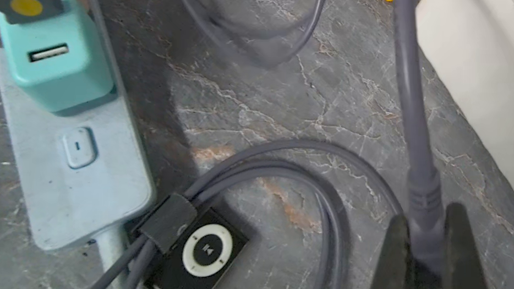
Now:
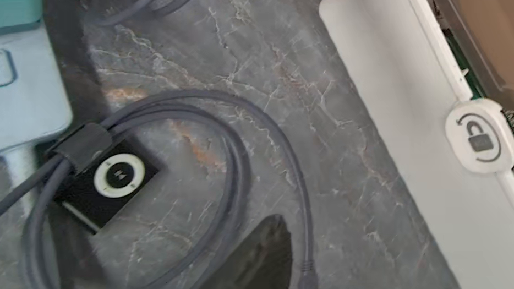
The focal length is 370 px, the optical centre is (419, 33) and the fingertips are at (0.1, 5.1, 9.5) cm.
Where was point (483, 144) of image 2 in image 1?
out of view
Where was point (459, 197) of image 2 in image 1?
out of view
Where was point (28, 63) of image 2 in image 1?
[109, 138]
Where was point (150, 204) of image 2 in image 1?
[244, 278]
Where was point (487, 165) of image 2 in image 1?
out of view
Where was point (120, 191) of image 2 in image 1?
[209, 269]
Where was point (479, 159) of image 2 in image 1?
out of view
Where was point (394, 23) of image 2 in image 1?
[498, 32]
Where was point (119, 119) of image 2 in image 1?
[204, 184]
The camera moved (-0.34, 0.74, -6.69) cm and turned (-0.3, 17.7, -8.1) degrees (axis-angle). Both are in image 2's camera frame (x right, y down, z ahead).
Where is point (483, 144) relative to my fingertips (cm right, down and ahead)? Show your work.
Same point in image 1: out of view, so can't triangulate
Estimated depth ≈ 26.1 cm
Right of the camera ≈ 4.5 cm
Down from the camera ≈ 7.3 cm
From the fingertips = (right, down, depth) − fingertips = (4.5, 7.3, 26.1) − (0.1, 5.1, 9.5) = (4.4, 2.2, 16.6) cm
If I closed now, would that point be between the fingertips? no
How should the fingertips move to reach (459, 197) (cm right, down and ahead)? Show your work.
Same point in image 1: out of view, so can't triangulate
Estimated depth ≈ 31.3 cm
Right of the camera ≈ 3.4 cm
Down from the camera ≈ 12.9 cm
From the fingertips = (right, down, depth) − fingertips = (3.4, 12.9, 31.3) − (0.1, 5.1, 9.5) = (3.3, 7.8, 21.8) cm
If I closed now, would that point be between the fingertips? no
